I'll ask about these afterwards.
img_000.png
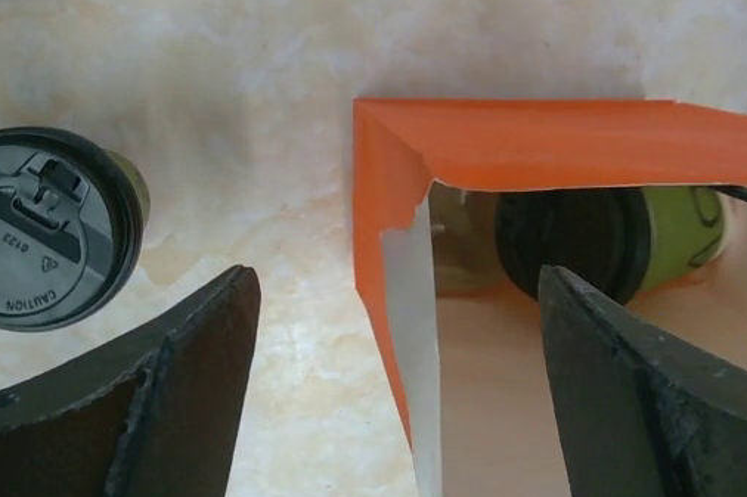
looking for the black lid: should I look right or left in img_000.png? Left.
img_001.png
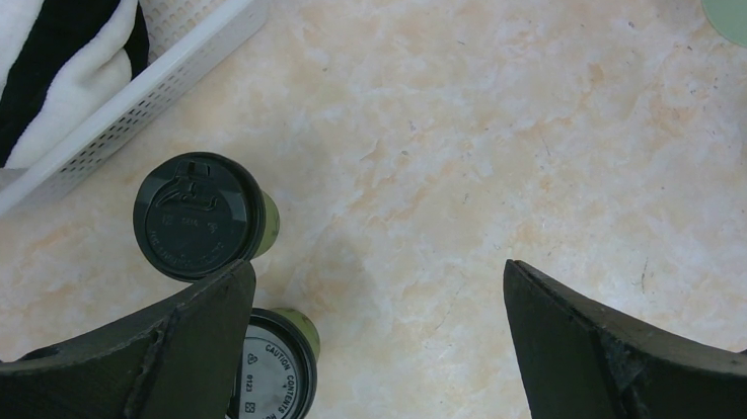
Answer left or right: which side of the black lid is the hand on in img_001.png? Right.
